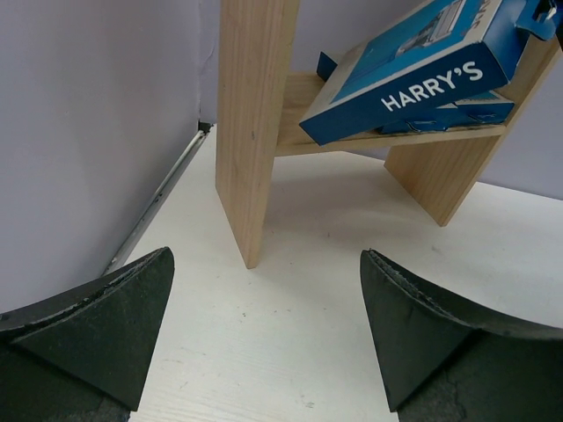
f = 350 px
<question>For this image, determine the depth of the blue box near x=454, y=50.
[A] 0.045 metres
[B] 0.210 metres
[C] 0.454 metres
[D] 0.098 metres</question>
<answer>[B] 0.210 metres</answer>
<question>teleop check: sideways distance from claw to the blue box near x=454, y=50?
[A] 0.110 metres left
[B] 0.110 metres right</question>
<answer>[B] 0.110 metres right</answer>
